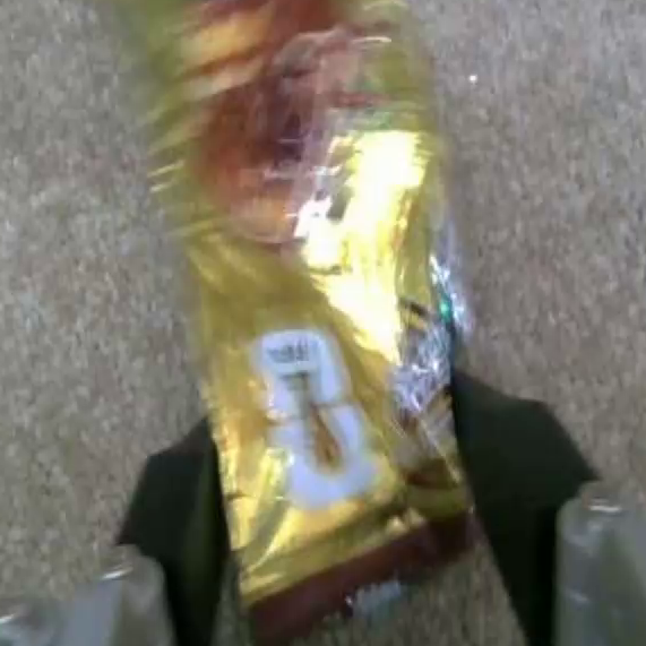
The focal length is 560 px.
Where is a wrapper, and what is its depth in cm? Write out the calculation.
Pixel: (310, 304)
Edges: (192, 289), (450, 238)
Apparent size = √((450 - 192)² + (289 - 238)²) = 263 px
True size ≈ 4.9 cm
Distance from the camera = focal length · true size / apparent size = 560 · 4.9 / 263 = 10.4 cm
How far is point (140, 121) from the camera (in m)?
0.147
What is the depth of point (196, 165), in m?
0.109
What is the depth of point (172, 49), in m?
0.117
